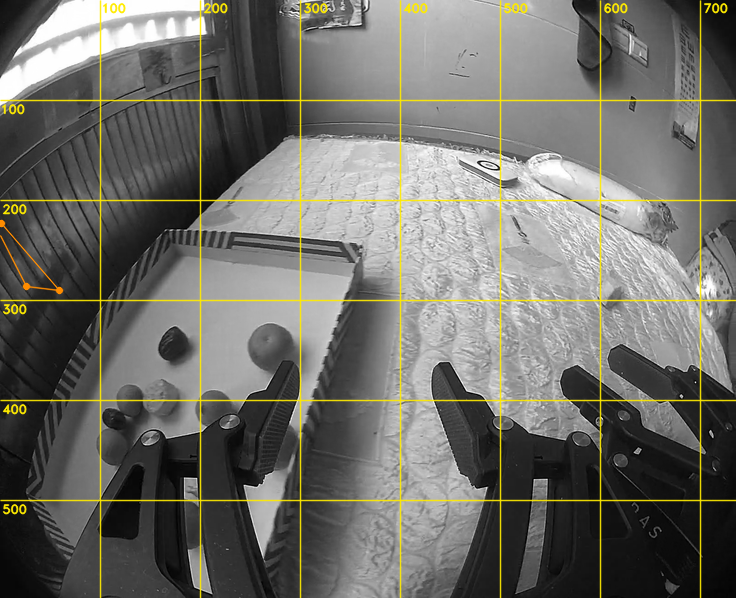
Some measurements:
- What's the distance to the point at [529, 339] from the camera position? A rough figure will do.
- about 0.20 metres
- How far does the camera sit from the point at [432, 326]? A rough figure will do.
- about 0.21 metres
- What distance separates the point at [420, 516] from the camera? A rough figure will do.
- about 0.12 metres
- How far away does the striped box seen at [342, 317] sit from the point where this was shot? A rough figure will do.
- about 0.18 metres
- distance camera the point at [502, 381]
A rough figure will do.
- about 0.18 metres
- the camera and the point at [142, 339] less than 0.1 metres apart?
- no
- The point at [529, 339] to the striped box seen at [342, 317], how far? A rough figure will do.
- about 0.15 metres
